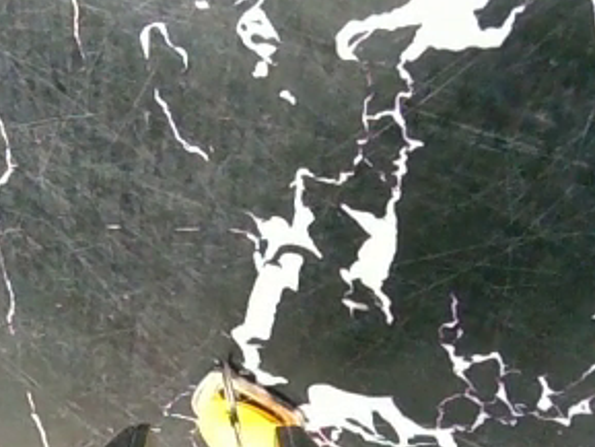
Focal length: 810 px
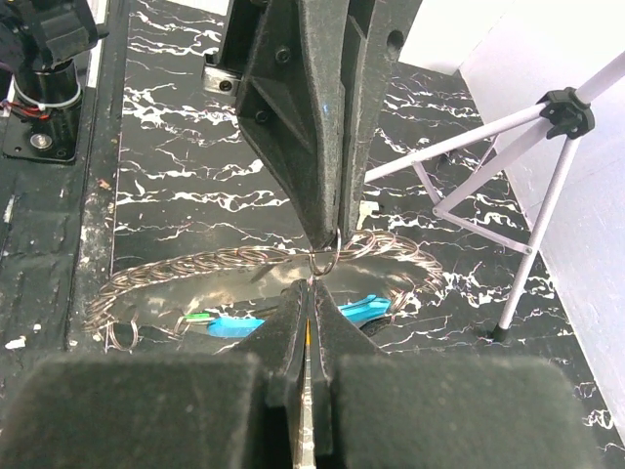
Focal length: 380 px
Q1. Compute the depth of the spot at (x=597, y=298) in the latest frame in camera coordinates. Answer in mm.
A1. Somewhere near 623 mm.

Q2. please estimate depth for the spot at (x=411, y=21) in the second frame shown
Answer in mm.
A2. Close to 144 mm.

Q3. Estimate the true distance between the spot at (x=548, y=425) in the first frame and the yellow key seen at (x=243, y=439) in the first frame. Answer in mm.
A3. 64 mm or so.

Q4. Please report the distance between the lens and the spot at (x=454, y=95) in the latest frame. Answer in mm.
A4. 839 mm from the camera.

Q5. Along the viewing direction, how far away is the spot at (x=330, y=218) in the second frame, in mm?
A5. 141 mm or so.

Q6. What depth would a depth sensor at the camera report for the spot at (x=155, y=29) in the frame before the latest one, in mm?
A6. Roughly 125 mm from the viewpoint.

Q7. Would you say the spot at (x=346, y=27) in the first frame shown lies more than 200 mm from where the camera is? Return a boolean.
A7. false

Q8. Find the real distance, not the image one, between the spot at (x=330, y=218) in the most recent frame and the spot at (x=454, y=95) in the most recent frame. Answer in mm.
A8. It comes to 822 mm.

